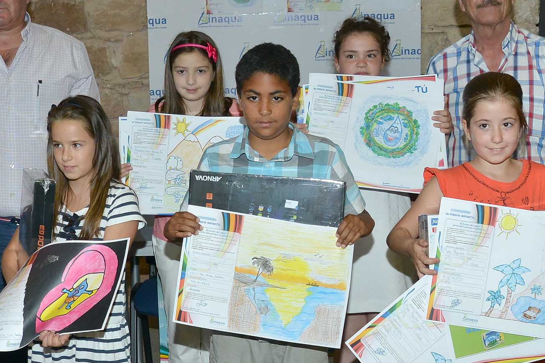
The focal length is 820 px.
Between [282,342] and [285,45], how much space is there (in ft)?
9.56

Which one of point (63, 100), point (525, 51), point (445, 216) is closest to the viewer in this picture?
point (445, 216)

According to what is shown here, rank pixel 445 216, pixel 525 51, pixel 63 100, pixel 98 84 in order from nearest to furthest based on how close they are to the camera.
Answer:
pixel 445 216, pixel 63 100, pixel 525 51, pixel 98 84

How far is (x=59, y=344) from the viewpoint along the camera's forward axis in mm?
2194

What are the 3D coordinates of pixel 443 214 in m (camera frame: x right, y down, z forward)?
(0.44, 0.09, 2.14)

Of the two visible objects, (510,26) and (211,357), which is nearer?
(211,357)

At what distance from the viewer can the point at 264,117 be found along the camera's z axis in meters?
2.27

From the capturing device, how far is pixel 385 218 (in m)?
3.03

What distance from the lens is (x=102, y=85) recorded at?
5.06m

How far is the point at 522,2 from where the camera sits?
16.3 ft

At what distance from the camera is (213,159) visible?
240 centimetres

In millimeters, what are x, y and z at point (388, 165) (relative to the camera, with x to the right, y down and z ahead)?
(403, -56, 2892)

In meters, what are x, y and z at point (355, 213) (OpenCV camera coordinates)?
(0.24, 0.09, 2.40)

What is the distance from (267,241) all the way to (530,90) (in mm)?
1369

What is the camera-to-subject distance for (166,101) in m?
3.08

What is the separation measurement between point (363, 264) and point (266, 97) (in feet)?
3.33

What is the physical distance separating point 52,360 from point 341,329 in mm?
891

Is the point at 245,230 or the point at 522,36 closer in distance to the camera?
the point at 245,230

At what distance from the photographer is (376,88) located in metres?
2.90

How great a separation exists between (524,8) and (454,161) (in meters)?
2.21

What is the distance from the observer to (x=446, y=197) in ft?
7.32

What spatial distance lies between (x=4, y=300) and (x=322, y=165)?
95cm

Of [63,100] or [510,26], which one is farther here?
[510,26]
